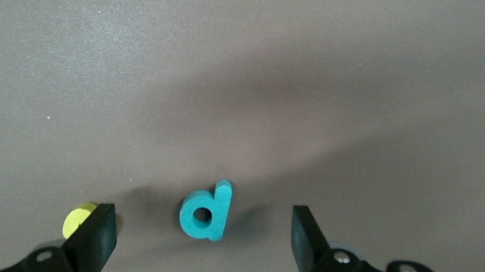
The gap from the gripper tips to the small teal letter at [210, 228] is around 8 millimeters.
